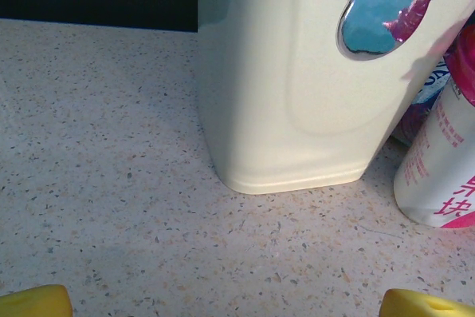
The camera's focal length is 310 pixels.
Input: Where should a robot be, left or right of the white bottle @ [439, 168], to pull it away from the side edge of the picture it's nearest?
Output: left
Input: Camera's view: is rightward or leftward the way to push the white bottle @ [439, 168] so it ends up touching the cream knife block @ [284, 104]?
Output: leftward
